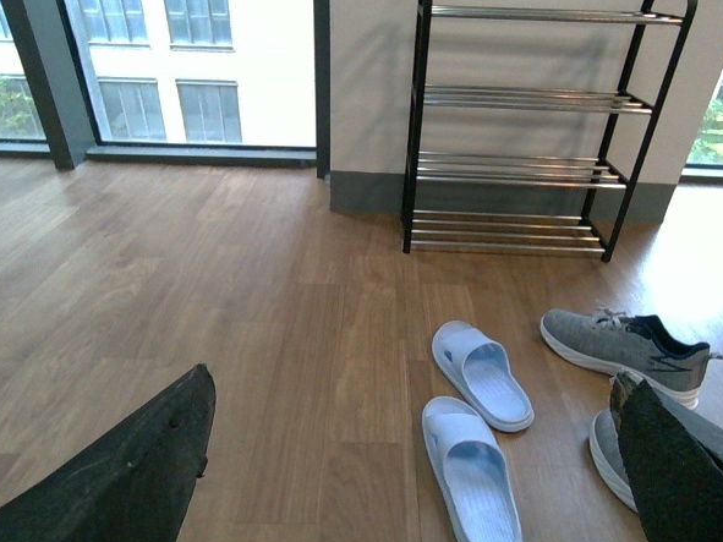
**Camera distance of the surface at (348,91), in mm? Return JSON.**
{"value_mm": 1159}

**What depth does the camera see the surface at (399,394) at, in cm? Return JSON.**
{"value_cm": 76.8}

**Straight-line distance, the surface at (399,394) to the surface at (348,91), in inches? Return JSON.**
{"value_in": 29.1}

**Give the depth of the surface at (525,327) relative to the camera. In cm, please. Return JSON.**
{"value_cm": 91.2}

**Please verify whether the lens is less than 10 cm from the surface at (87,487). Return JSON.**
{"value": true}

